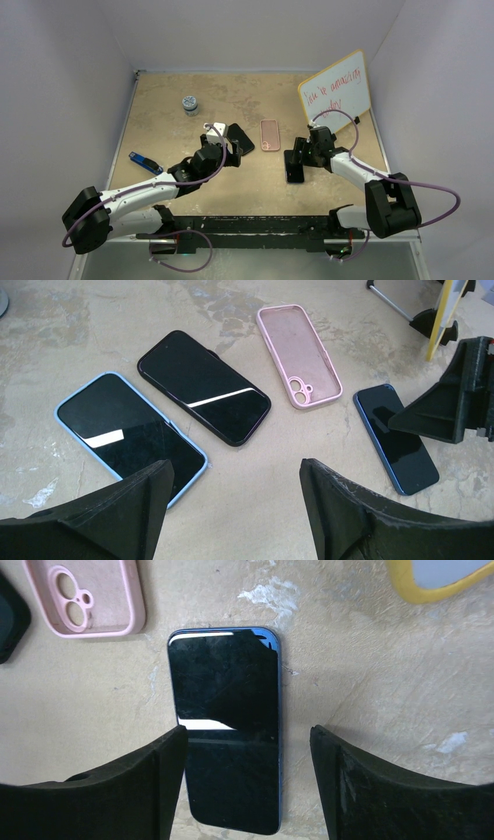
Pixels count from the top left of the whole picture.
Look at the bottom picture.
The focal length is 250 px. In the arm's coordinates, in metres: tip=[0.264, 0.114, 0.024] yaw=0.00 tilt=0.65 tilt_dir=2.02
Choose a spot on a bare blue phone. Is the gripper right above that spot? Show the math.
Bare blue phone: at (224, 729)
Where the gripper would land: (253, 724)
Error right in the picture ≈ -0.020 m
Error up in the picture ≈ -0.006 m
Picture right, in the arm's axes = (cos(yaw), sin(yaw)) = (cos(0.00), sin(0.00)) = (1.000, 0.000)
Picture up, in the arm's axes = (-sin(yaw), cos(yaw)) = (0.000, 1.000)
Move = error right · picture right + error up · picture up = -0.020 · (1.000, 0.000) + (-0.006) · (0.000, 1.000) = (-0.020, -0.006) m
Goal = tip + move = (0.264, 0.114) + (-0.020, -0.006) = (0.244, 0.108) m
Distance to move = √((-0.020)² + (-0.006)²) = 0.021 m
Lined up (within 0.02 m)? 0.021 ≥ 0.02, so no
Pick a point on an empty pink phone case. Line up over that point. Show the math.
Empty pink phone case: at (87, 596)
Where the gripper would land: (253, 724)
Error right in the picture ≈ -0.116 m
Error up in the picture ≈ 0.078 m
Picture right, in the arm's axes = (cos(yaw), sin(yaw)) = (cos(0.00), sin(0.00)) = (1.000, 0.000)
Picture up, in the arm's axes = (-sin(yaw), cos(yaw)) = (0.000, 1.000)
Move = error right · picture right + error up · picture up = -0.116 · (1.000, 0.000) + 0.078 · (0.000, 1.000) = (-0.116, 0.078) m
Goal = tip + move = (0.264, 0.114) + (-0.116, 0.078) = (0.148, 0.192) m
Distance to move = √((-0.116)² + 0.078²) = 0.140 m
Lined up before moving (within 0.02 m)? 0.140 ≥ 0.02, so no
